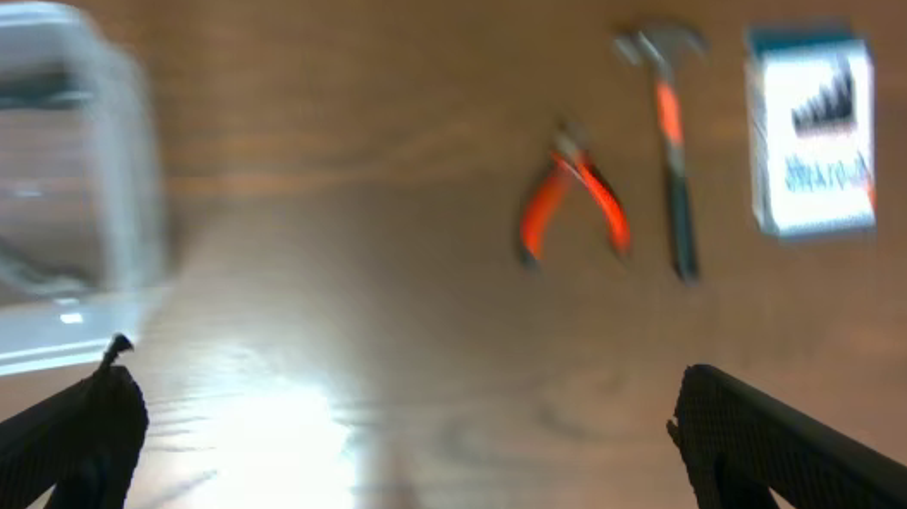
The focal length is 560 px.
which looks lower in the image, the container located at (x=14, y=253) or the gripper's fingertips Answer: The gripper's fingertips are lower in the image.
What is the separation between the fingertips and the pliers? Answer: The pliers are 33.4 cm away.
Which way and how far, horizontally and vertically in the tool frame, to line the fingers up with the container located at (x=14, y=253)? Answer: Go 26.6 cm left and 11.2 cm down.
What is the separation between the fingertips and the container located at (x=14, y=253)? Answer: The container located at (x=14, y=253) is 38.5 cm away.
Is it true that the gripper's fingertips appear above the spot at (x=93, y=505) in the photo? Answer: Yes.
